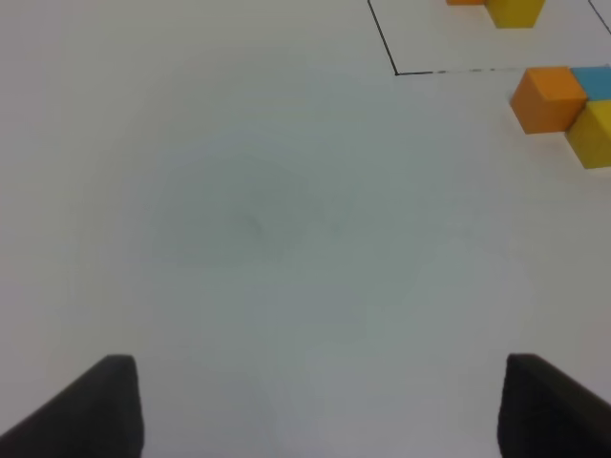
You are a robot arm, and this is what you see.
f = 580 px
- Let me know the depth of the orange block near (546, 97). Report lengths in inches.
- 18.4 inches
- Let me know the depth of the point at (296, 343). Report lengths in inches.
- 14.2 inches
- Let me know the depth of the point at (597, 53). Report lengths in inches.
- 22.6 inches
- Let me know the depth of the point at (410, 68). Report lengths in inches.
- 21.2 inches
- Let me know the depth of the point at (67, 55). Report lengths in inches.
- 20.0 inches
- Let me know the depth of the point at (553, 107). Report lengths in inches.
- 18.5 inches
